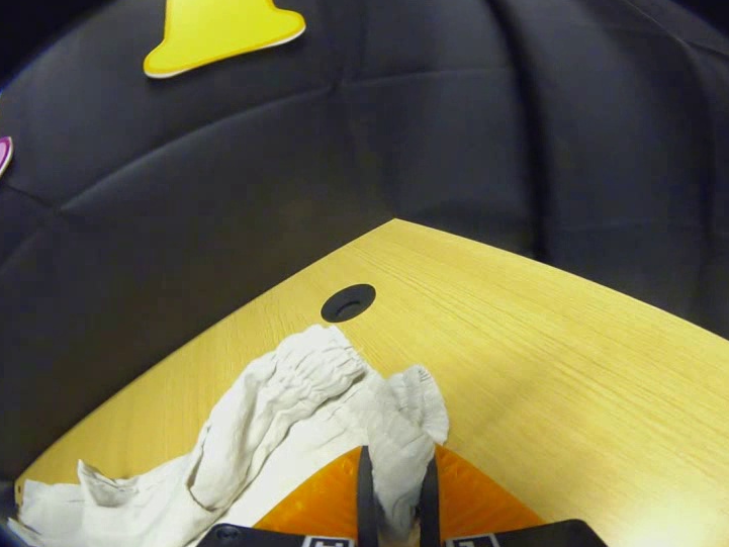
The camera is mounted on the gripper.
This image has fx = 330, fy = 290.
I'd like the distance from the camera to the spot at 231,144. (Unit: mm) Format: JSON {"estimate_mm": 277}
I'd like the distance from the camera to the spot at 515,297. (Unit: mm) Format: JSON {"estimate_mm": 217}
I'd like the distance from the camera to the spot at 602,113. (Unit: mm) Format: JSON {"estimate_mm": 288}
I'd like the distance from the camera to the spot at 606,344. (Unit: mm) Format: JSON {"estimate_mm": 147}
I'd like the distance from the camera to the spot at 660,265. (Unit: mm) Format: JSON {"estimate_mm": 328}
